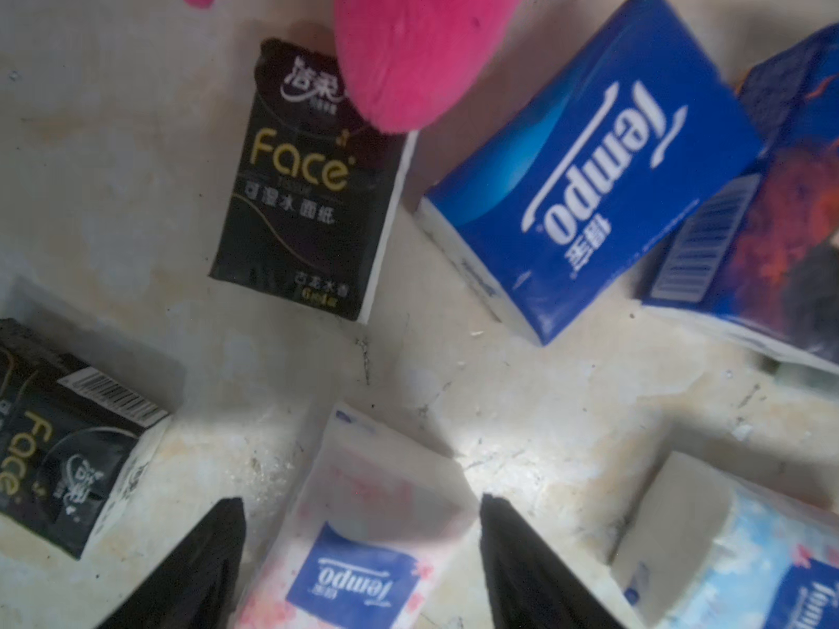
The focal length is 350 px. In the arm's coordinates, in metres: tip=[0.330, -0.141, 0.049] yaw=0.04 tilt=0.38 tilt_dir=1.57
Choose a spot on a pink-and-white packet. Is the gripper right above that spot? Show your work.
Pink-and-white packet: at (360, 545)
Where the gripper would land: (369, 503)
Offset right in the image ≈ -0.002 m
Offset up in the image ≈ -0.012 m
Image right, in the arm's axes = (cos(yaw), sin(yaw)) = (cos(0.04), sin(0.04)) = (0.999, 0.040)
Image up, in the arm's axes = (-sin(yaw), cos(yaw)) = (-0.040, 0.999)
Move = offset right × image right + offset up × image up = -0.002 × (0.999, 0.040) + (-0.012) × (-0.040, 0.999) = (-0.002, -0.012) m
Target = tip + move = (0.330, -0.141) + (-0.002, -0.012) = (0.328, -0.153) m
Length of the move = √((-0.002)² + (-0.012)²) = 0.012 m
Lined up (within 0.02 m)? 0.012 < 0.02, so yes
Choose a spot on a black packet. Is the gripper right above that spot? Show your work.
Black packet: at (312, 190)
Where the gripper would land: (369, 503)
Offset right in the image ≈ -0.015 m
Offset up in the image ≈ 0.082 m
Image right, in the arm's axes = (cos(yaw), sin(yaw)) = (cos(0.04), sin(0.04)) = (0.999, 0.040)
Image up, in the arm's axes = (-sin(yaw), cos(yaw)) = (-0.040, 0.999)
Move = offset right × image right + offset up × image up = -0.015 × (0.999, 0.040) + 0.082 × (-0.040, 0.999) = (-0.018, 0.081) m
Target = tip + move = (0.330, -0.141) + (-0.018, 0.081) = (0.312, -0.060) m
Length of the move = √((-0.018)² + 0.081²) = 0.083 m
Lined up (within 0.02 m)? 0.083 ≥ 0.02, so no
